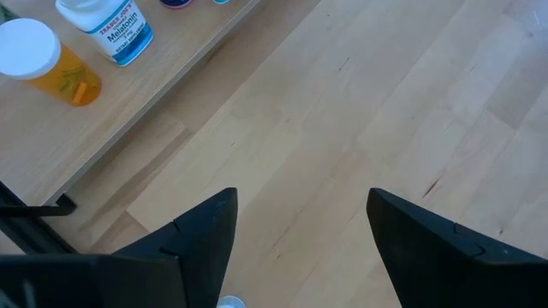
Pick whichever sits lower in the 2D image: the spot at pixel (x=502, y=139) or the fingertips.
In the 2D image, the fingertips appear lower than the spot at pixel (x=502, y=139).

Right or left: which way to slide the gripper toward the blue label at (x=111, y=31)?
Hmm, left.

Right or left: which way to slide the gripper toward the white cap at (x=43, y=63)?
Hmm, left.

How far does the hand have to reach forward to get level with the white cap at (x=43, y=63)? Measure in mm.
103 mm forward.

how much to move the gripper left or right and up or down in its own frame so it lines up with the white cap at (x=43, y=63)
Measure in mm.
Move 172 mm left and 51 mm up.

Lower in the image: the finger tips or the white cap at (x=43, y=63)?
The finger tips are lower in the image.

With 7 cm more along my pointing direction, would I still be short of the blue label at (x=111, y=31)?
Yep

